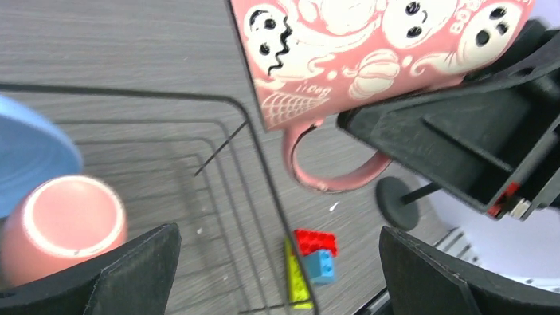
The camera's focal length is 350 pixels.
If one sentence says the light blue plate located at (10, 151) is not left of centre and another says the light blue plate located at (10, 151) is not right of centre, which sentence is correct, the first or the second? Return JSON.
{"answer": "the second"}

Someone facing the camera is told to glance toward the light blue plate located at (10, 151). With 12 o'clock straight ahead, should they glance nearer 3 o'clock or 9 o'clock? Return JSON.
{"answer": "3 o'clock"}

